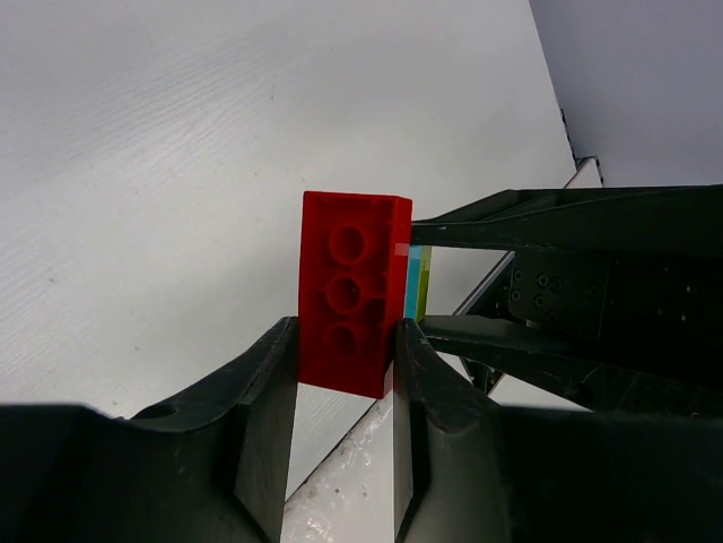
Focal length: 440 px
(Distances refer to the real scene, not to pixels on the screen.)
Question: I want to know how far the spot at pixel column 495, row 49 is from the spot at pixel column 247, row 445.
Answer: 0.548 m

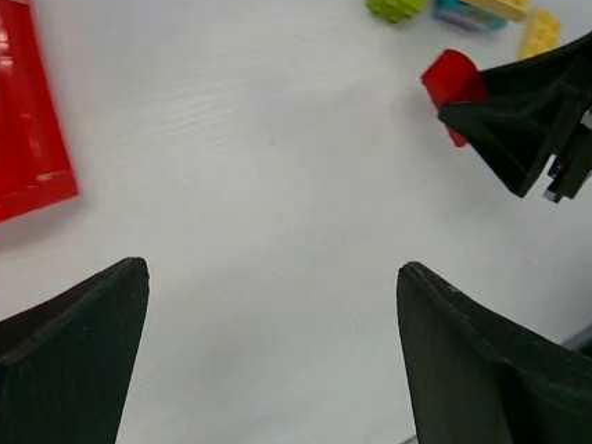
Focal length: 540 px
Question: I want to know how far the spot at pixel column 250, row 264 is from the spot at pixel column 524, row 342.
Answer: 0.286 m

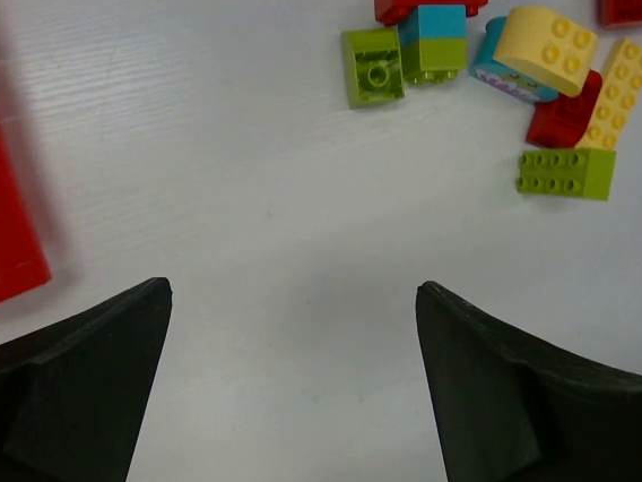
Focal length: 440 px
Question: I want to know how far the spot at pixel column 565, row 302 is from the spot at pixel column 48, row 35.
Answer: 0.414 m

